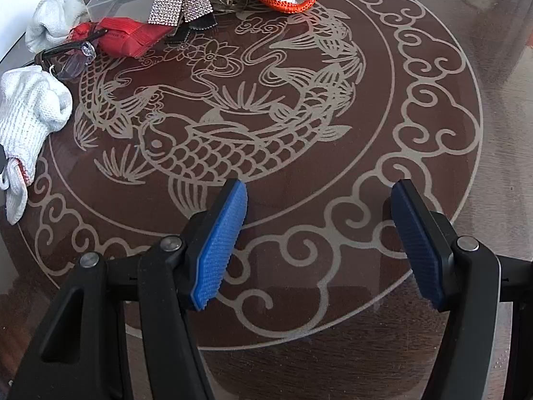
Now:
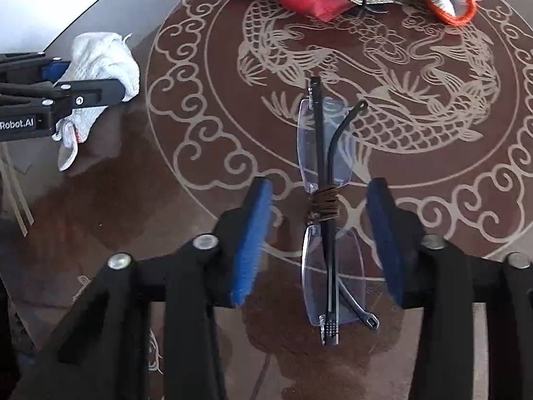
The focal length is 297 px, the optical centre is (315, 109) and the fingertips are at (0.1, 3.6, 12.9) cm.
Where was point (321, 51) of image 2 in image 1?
[147, 91]
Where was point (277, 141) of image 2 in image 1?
[112, 206]
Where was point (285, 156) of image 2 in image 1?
[121, 221]
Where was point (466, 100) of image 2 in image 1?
[321, 92]
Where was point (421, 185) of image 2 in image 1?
[278, 215]
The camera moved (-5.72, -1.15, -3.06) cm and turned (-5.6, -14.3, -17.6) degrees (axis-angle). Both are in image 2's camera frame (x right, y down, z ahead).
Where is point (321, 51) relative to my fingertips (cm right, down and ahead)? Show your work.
Match in image 1: (147, 91)
Lens distortion: too large to triangulate
Depth by eye ≈ 21.7 cm
Right of the camera = (x − centre x) × depth ÷ focal length = (321 − 315) × 21.7 ÷ 297 = 0.4 cm
Down from the camera = (y − centre y) × depth ÷ focal length = (51 − 109) × 21.7 ÷ 297 = -4.2 cm
From the fingertips = (right, down, depth) − fingertips = (0.4, -4.2, 21.7) − (0.1, 3.6, 12.9) = (0.3, -7.8, 8.8) cm
If I closed now, would that point be between the fingertips? no
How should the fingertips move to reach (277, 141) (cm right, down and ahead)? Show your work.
Match in image 1: (112, 206)
Lens distortion: too large to triangulate
Depth by eye ≈ 17.7 cm
Right of the camera = (x − centre x) × depth ÷ focal length = (277 − 315) × 17.7 ÷ 297 = -2.3 cm
Down from the camera = (y − centre y) × depth ÷ focal length = (141 − 109) × 17.7 ÷ 297 = 1.9 cm
From the fingertips = (right, down, depth) − fingertips = (-2.3, 1.9, 17.7) − (0.1, 3.6, 12.9) = (-2.4, -1.7, 4.8) cm
If I closed now, would that point be between the fingertips? no
